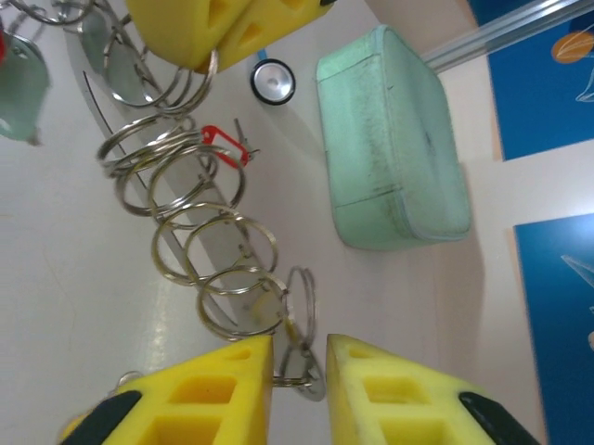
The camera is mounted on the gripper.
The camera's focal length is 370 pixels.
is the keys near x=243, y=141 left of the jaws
Yep.
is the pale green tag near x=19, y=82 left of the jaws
Yep.
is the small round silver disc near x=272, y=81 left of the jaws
Yep.
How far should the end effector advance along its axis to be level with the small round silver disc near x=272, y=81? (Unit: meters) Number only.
0.314
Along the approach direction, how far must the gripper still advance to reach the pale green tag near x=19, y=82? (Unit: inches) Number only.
5.7
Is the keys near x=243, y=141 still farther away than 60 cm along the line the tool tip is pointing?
Nope.
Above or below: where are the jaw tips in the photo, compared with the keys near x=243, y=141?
Below.
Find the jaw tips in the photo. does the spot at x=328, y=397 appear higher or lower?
Lower.
